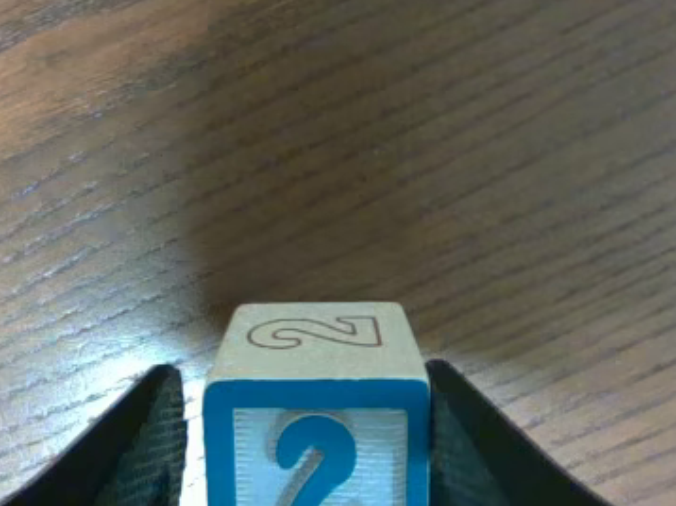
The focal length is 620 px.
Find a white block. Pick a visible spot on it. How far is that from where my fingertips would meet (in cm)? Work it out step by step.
Where the fingertips would meet: at (291, 411), depth ≈ 9.5 cm
White block: at (318, 386), depth ≈ 7.8 cm
Ahead = object depth - fingertip depth = 7.8 - 9.5 = -1.7 cm
Right of the fingertips ≈ 0.3 cm
Down from the fingertips ≈ -0.9 cm
Distance = sqrt(ahead^2 + right^2 + down^2) = sqrt((-1.7)^2 + 0.3^2 + (-0.9)^2) = 1.9 cm
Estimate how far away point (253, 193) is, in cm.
10.6
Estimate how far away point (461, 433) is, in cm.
7.0
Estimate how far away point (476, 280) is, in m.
0.105
